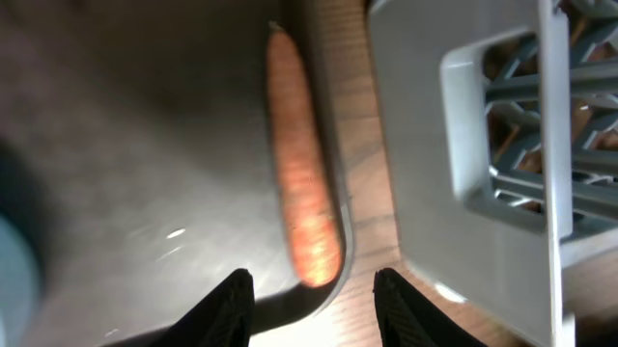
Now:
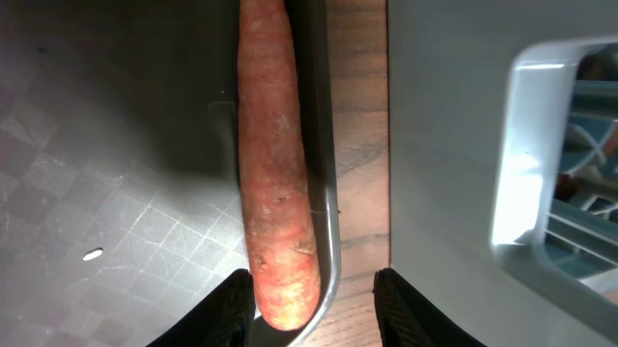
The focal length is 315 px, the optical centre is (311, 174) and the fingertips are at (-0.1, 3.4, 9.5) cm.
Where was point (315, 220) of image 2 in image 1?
[332, 194]
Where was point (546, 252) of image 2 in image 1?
[492, 191]
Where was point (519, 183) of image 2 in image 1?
[463, 143]
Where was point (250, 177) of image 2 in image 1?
[282, 165]
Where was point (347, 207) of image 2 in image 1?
[357, 193]
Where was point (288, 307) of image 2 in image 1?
[315, 263]
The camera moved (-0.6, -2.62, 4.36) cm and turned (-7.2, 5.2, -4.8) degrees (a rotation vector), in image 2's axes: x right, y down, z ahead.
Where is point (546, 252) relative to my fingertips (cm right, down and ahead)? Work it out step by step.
Same point in image 1: (492, 191)
Lens distortion: small
Without the rotation = (492, 191) rotated by (7.2, -5.2, 4.8) degrees = (455, 165)
Parallax in x = 455 − 546 = -91 px
Pixels from centre = 455 − 311 = 144 px
Depth = (focal length × move right − pixels from centre × move ahead) ÷ parallax = (315 × (-0.6) − 144 × 4.36) ÷ (-91) = (-189 − 627.84) ÷ (-91) = -816.84 ÷ (-91) = 9.0 cm
Right of the camera = (x − centre x) × depth ÷ focal length = (546 − 311) × 9.0 ÷ 315 = 6.7 cm
Down from the camera = (y − centre y) × depth ÷ focal length = (252 − 174) × 9.0 ÷ 315 = 2.2 cm
From the fingertips = (right, down, depth) − fingertips = (6.7, 2.2, 9.0) − (-0.1, 3.4, 9.5) = (6.8, -1.2, -0.5) cm
Between the fingers? no
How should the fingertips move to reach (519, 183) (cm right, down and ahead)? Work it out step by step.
Same point in image 1: (463, 143)
Lens distortion: small
Without the rotation = (463, 143) rotated by (7.2, -5.2, 4.8) degrees = (435, 116)
Parallax in x = 435 − 519 = -84 px
Pixels from centre = 435 − 311 = 124 px
Depth = (focal length × move right − pixels from centre × move ahead) ÷ parallax = (315 × (-0.6) − 124 × 4.36) ÷ (-84) = (-189 − 540.64) ÷ (-84) = -729.64 ÷ (-84) = 8.7 cm
Right of the camera = (x − centre x) × depth ÷ focal length = (519 − 311) × 8.7 ÷ 315 = 5.7 cm
Down from the camera = (y − centre y) × depth ÷ focal length = (183 − 174) × 8.7 ÷ 315 = 0.2 cm
From the fingertips = (right, down, depth) − fingertips = (5.7, 0.2, 8.7) − (-0.1, 3.4, 9.5) = (5.8, -3.2, -0.8) cm
Between the fingers? no
